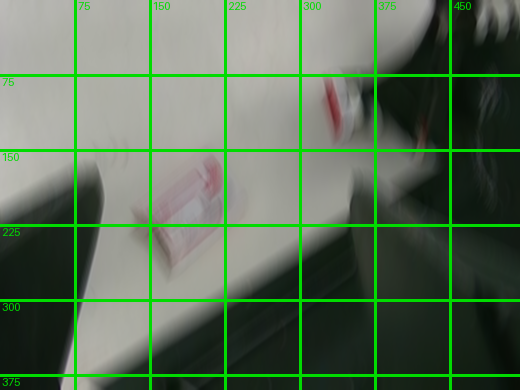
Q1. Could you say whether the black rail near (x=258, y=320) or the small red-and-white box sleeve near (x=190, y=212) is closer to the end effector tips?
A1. small red-and-white box sleeve

